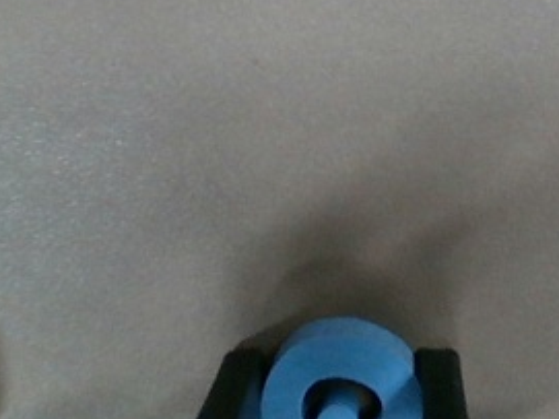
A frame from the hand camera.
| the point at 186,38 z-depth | 5.9 inches |
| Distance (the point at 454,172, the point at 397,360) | 1.4 inches |
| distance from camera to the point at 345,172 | 6.0 inches |
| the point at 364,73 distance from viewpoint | 5.8 inches |
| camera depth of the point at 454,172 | 5.8 inches |
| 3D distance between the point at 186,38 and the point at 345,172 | 1.5 inches |
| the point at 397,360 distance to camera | 5.8 inches |
